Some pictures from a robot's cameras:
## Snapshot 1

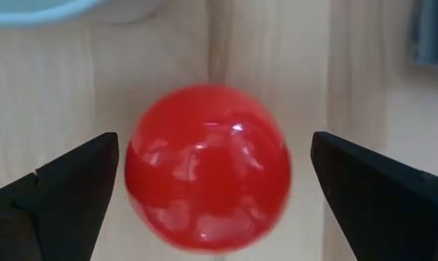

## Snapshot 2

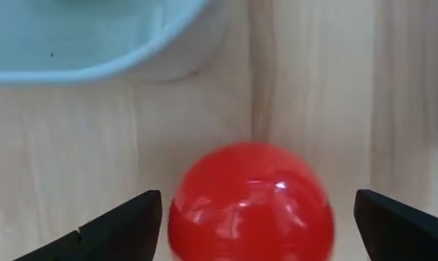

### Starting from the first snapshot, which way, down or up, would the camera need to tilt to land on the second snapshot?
up

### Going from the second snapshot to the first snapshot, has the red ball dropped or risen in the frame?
risen

